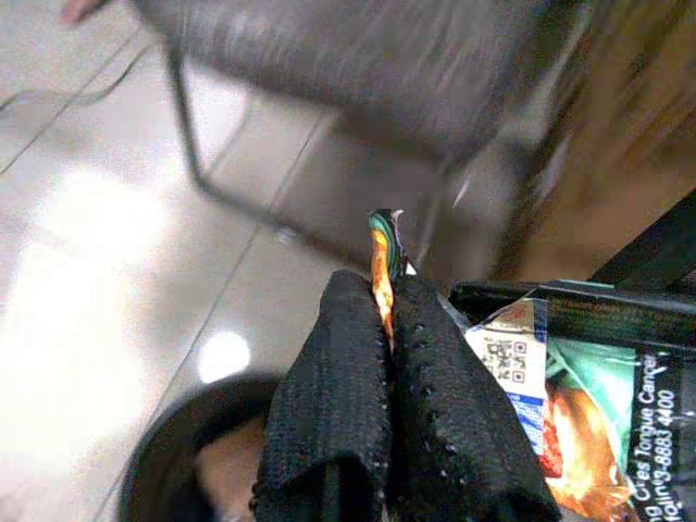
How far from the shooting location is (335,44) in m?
0.443

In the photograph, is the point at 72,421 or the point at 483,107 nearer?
the point at 483,107

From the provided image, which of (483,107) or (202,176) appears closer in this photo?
(483,107)

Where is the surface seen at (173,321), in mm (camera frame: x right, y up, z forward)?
(-299, -113, 754)

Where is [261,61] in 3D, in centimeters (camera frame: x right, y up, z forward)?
(-8.5, 19.2, 43.4)

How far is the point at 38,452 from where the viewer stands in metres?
0.654

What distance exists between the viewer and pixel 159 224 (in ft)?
2.778

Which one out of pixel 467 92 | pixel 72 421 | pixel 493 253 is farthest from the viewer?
pixel 493 253

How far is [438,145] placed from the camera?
41.8 centimetres

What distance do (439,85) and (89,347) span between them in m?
0.681

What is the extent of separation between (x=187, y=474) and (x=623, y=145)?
59.0 cm

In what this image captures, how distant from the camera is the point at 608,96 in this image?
1.417 ft

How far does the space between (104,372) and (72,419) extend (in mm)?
78

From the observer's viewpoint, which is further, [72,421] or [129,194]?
[129,194]

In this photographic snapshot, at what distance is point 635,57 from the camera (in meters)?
0.392

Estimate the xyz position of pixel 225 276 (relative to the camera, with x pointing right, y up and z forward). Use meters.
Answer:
(-0.221, -0.038, 0.796)

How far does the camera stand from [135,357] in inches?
28.48

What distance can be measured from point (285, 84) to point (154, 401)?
20.98 inches

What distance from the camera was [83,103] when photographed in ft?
3.279

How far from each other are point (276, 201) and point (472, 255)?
0.394 metres

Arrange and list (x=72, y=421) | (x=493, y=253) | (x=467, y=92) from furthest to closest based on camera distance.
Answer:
(x=493, y=253)
(x=72, y=421)
(x=467, y=92)

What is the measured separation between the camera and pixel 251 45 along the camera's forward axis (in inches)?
17.27

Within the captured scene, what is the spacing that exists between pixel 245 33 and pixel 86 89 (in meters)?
0.787
